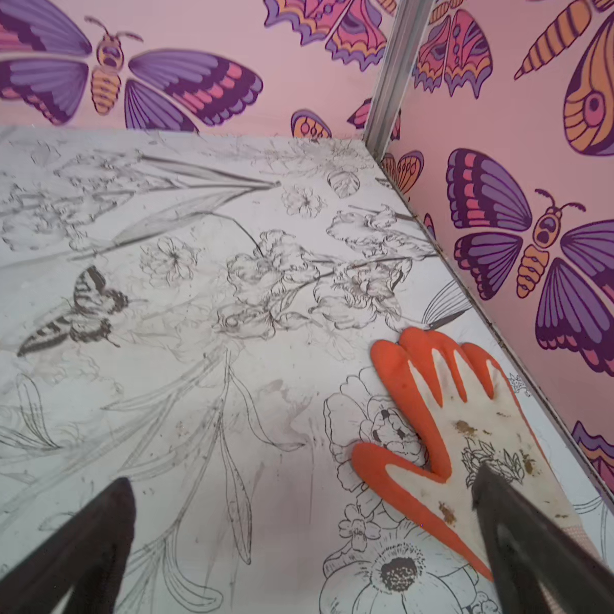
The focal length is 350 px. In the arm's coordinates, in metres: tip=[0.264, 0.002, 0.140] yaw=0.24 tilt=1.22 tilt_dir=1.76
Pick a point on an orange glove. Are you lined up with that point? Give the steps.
Orange glove: pixel (476, 420)
Going straight down, the gripper lands at: (267, 573)
Offset right in the picture ≈ 0.145 m
Offset up in the picture ≈ 0.082 m
Picture right, in the arm's axes = (cos(yaw), sin(yaw)) = (cos(0.24), sin(0.24)) = (0.971, 0.238)
Picture up, in the arm's axes = (-sin(yaw), cos(yaw)) = (-0.238, 0.971)
Move = offset right · picture right + offset up · picture up = 0.145 · (0.971, 0.238) + 0.082 · (-0.238, 0.971) = (0.121, 0.114) m
New position = tip + move = (0.264, 0.002) + (0.121, 0.114) = (0.385, 0.116) m
Length of the move = √(0.121² + 0.114²) = 0.166 m
Lined up (within 0.02 m)? 0.166 ≥ 0.02, so no
